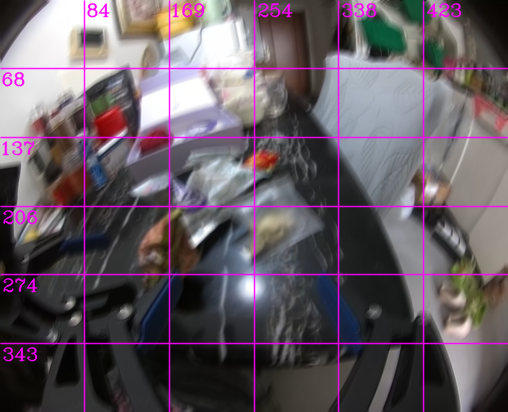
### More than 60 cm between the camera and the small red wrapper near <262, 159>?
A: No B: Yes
A

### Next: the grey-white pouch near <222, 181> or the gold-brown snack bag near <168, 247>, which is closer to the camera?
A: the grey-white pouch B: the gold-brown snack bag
B

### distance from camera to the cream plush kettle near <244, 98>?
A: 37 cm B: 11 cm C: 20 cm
A

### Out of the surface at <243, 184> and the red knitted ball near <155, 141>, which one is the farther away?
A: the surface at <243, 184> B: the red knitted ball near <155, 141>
B

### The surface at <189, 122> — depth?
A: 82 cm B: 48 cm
B

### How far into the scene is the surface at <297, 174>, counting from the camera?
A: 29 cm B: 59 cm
A

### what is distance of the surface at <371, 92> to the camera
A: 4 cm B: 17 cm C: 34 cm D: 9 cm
C

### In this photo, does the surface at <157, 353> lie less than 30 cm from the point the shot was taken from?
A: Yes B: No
A

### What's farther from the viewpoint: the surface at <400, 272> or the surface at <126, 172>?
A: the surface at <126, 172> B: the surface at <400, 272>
A

